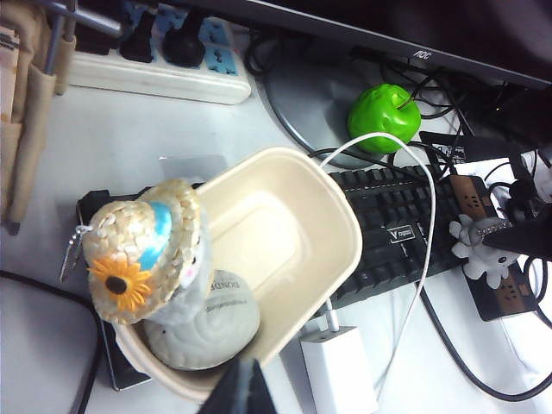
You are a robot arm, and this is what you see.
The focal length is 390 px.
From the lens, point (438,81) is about 69.5 cm away.
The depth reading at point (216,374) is 23.3 cm.
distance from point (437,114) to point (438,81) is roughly 8.3 cm
